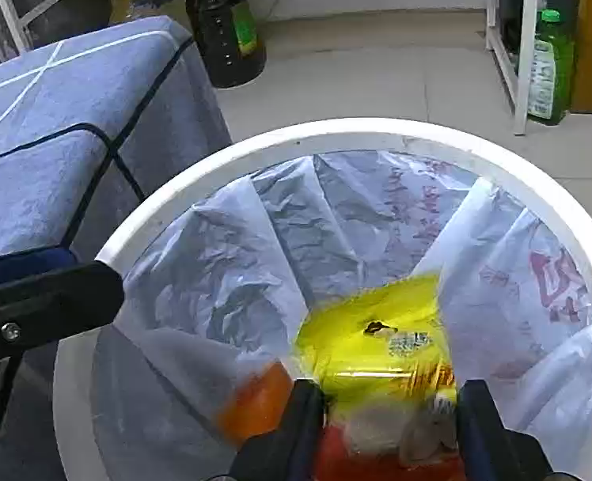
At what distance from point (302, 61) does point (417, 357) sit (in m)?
1.24

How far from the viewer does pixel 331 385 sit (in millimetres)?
103

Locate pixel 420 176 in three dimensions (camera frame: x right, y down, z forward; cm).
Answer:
(6.4, -3.4, 24.8)

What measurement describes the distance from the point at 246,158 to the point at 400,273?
0.11 metres

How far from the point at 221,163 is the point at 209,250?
0.162ft

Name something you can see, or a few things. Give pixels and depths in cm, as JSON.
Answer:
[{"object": "orange packet", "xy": [255, 404], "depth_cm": 23.5}, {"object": "yellow packet", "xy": [373, 329], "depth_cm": 11.0}]

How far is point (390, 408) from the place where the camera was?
98 mm

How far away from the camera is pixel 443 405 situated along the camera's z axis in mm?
98

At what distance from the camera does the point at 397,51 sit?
1182 millimetres

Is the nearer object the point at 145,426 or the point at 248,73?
the point at 145,426

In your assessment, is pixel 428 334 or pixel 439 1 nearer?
pixel 428 334

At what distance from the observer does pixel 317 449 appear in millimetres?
99

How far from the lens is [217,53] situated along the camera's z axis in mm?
1145

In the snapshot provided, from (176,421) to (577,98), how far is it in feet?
3.13

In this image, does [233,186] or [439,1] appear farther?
[439,1]

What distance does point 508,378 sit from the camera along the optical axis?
0.752ft

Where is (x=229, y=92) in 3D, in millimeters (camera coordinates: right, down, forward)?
(-179, -376, 1200)

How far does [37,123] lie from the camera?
325mm
